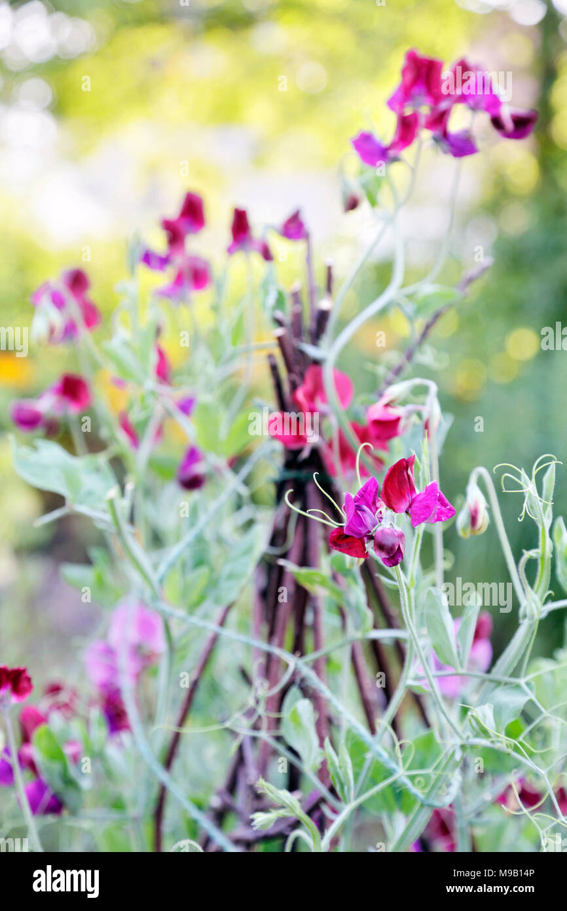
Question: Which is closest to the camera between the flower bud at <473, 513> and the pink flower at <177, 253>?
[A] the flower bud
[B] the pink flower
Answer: [A] the flower bud

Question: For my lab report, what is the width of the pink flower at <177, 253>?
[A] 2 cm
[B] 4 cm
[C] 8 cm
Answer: [B] 4 cm

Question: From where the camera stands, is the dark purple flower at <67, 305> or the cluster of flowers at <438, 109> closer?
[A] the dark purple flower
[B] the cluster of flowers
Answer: [B] the cluster of flowers

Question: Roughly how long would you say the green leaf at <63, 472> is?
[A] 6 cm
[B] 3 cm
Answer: [A] 6 cm

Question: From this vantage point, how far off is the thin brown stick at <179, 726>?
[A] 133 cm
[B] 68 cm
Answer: [B] 68 cm

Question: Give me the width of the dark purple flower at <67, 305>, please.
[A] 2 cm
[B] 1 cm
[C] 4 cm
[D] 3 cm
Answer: [C] 4 cm

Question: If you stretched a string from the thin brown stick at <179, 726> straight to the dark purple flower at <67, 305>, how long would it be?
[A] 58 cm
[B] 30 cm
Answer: [B] 30 cm

